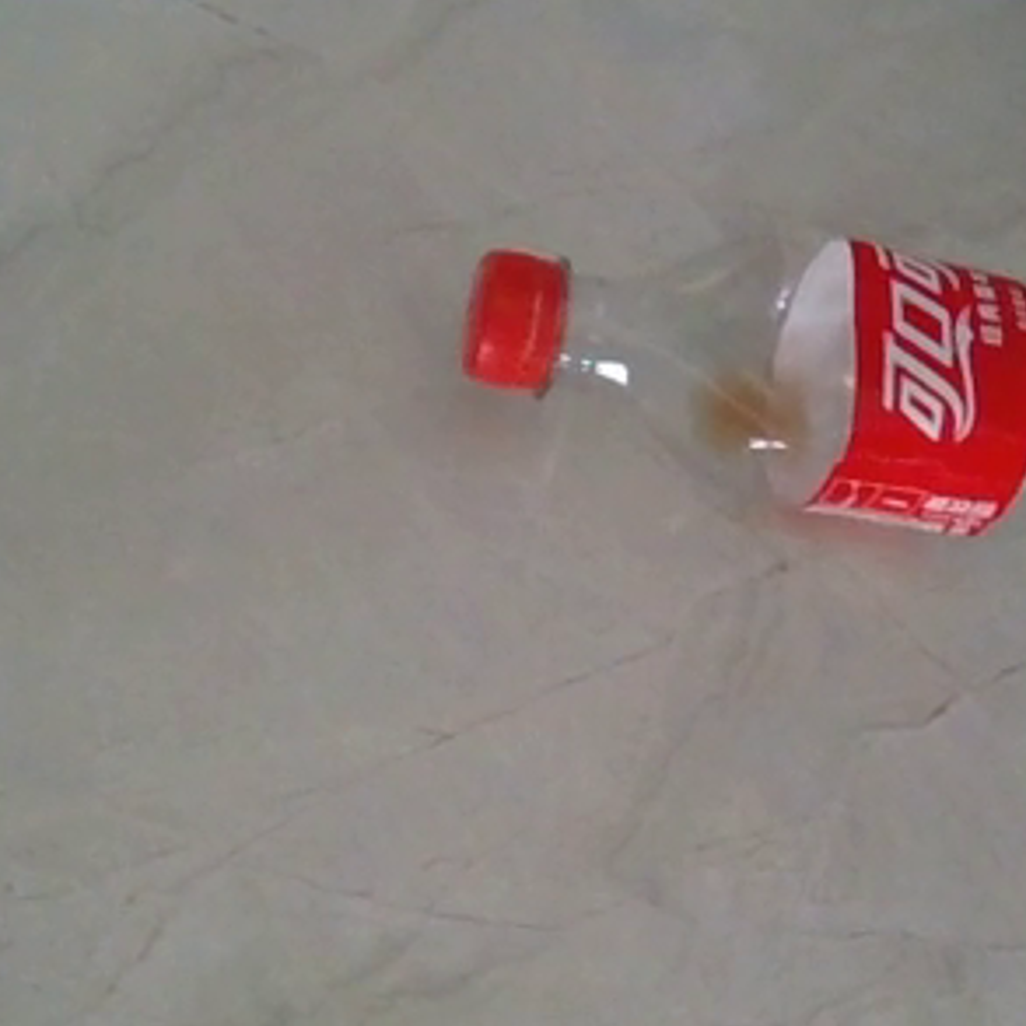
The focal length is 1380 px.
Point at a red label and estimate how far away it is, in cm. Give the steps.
Pixel: (947, 432)
Edge pixels: (916, 524), (958, 269)
Span in pixels = √((958 − 916)² + (524 − 269)²) = 258 px
True span ≈ 5.9 cm
Depth = focal length × true span / span in pixels = 1380 × 5.9 / 258 = 31.6 cm
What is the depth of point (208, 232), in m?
0.333
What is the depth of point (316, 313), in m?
0.334
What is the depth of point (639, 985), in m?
0.314
